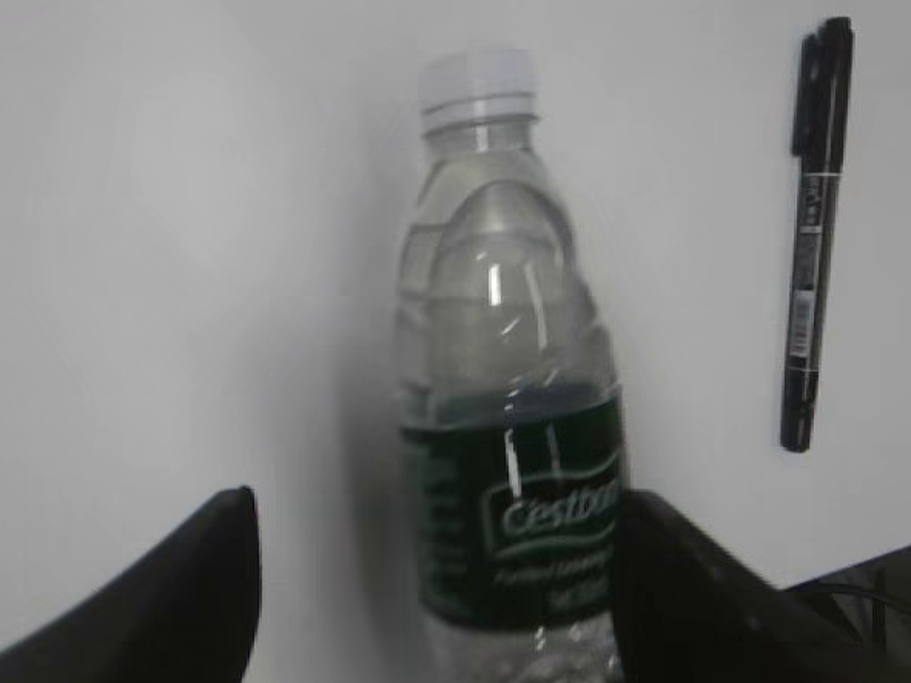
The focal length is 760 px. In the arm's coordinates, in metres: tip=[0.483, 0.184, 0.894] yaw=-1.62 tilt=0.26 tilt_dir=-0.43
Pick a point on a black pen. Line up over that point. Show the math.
Black pen: pixel (826, 53)
Spot straight below the gripper: (389, 392)
Offset right in the image ≈ 0.135 m
Offset up in the image ≈ 0.107 m
Image right, in the arm's axes = (cos(yaw), sin(yaw)) = (cos(-1.62), sin(-1.62)) = (-0.049, -0.999)
Image up, in the arm's axes = (-sin(yaw), cos(yaw)) = (0.999, -0.049)
Move = offset right · image right + offset up · image up = 0.135 · (-0.049, -0.999) + 0.107 · (0.999, -0.049) = (0.100, -0.140) m
New position = tip + move = (0.483, 0.184) + (0.100, -0.140) = (0.583, 0.044) m
Distance to move = √(0.100² + (-0.140)²) = 0.172 m
Lined up before moving (within 0.02 m)? 0.172 ≥ 0.02, so no
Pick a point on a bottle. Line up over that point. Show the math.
Bottle: pixel (507, 585)
Spot straight below the gripper: (389, 392)
Offset right in the image ≈ 0.027 m
Offset up in the image ≈ -0.037 m
Image right, in the arm's axes = (cos(yaw), sin(yaw)) = (cos(-1.62), sin(-1.62)) = (-0.049, -0.999)
Image up, in the arm's axes = (-sin(yaw), cos(yaw)) = (0.999, -0.049)
Move = offset right · image right + offset up · image up = 0.027 · (-0.049, -0.999) + (-0.037) · (0.999, -0.049) = (-0.038, -0.025) m
New position = tip + move = (0.483, 0.184) + (-0.038, -0.025) = (0.445, 0.159) m
Distance to move = √((-0.038)² + (-0.025)²) = 0.045 m
Lined up before moving (within 0.02 m)? 0.045 ≥ 0.02, so no
